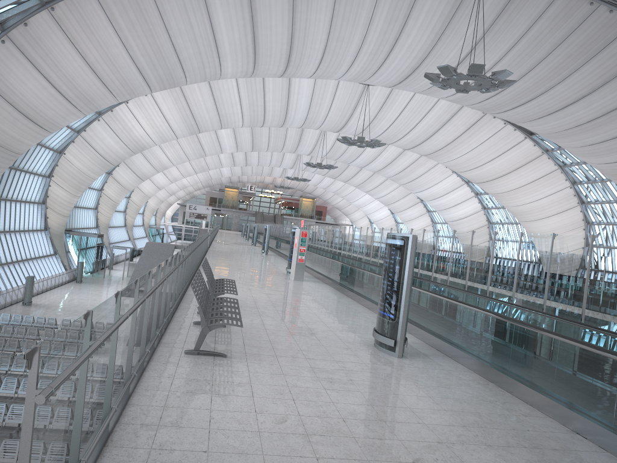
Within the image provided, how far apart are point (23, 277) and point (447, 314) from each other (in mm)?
36573

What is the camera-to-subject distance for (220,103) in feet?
147

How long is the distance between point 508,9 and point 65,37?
21.3m

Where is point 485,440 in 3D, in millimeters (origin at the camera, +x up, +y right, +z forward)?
(-1943, 1641, 4960)

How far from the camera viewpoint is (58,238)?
47133mm

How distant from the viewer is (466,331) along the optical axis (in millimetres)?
8368

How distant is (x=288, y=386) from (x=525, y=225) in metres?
54.8

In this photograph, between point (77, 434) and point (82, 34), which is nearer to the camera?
point (77, 434)

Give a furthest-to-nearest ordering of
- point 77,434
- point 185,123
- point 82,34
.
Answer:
point 185,123
point 82,34
point 77,434

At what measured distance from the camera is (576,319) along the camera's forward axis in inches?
321

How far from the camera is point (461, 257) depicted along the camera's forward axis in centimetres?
1228

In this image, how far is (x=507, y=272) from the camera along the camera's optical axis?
10.2 meters

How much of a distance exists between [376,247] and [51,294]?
2920cm

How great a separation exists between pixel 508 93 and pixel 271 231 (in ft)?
108

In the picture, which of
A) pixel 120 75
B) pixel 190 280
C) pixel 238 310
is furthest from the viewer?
pixel 120 75

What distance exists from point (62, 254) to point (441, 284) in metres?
43.1

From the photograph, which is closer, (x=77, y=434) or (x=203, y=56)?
(x=77, y=434)

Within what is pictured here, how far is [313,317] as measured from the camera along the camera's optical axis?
11006mm

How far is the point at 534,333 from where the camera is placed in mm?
6610

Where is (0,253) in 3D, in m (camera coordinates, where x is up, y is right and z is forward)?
(-1.48, -20.67, 35.84)

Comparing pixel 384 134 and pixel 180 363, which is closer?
pixel 180 363

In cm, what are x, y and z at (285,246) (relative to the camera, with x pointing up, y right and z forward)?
(-95, -143, 3292)

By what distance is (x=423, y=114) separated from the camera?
4639cm
